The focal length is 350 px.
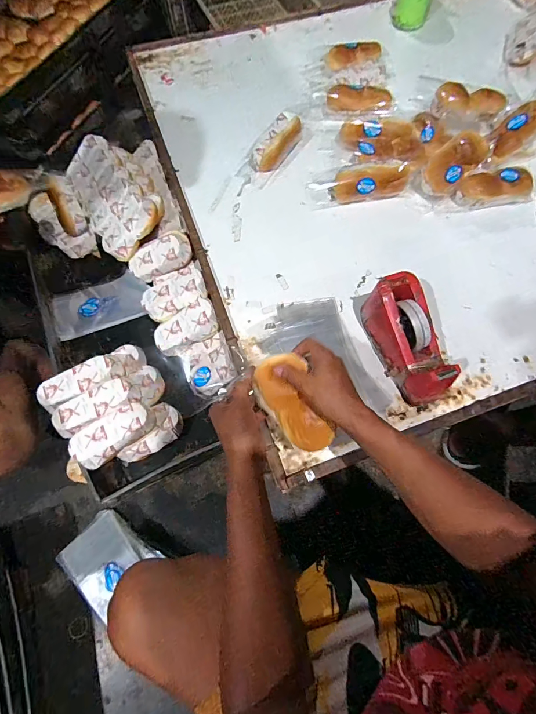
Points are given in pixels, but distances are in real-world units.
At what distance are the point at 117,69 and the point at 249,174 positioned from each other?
0.815 metres

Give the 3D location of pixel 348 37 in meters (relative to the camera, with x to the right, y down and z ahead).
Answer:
(0.237, -0.937, 1.030)

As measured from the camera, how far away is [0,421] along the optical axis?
59.6 cm

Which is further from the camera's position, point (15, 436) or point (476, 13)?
point (476, 13)

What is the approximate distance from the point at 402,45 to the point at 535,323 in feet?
3.042

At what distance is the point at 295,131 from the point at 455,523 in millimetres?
804

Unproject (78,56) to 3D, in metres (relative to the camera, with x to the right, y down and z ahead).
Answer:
(-0.595, -0.944, 1.103)

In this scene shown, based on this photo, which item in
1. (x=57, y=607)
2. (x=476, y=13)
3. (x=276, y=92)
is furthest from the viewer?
(x=476, y=13)

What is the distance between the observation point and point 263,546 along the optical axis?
401 millimetres

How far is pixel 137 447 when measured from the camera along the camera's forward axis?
655 millimetres

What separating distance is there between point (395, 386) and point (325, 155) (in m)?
0.567

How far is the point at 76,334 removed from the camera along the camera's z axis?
2.542 feet

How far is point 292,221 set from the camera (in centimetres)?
75.9

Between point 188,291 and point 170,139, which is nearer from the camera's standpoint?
point 188,291

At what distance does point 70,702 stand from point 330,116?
4.557 ft

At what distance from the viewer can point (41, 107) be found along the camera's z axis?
1.083m

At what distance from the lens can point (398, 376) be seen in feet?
1.957

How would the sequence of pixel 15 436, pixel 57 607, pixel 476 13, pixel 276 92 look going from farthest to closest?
pixel 476 13
pixel 276 92
pixel 57 607
pixel 15 436

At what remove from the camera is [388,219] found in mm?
753

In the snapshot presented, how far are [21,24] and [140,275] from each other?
109.1 centimetres

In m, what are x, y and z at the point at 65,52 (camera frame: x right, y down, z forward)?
(-0.621, -0.937, 1.080)

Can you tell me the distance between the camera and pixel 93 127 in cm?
122.0

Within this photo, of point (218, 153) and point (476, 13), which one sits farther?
point (476, 13)
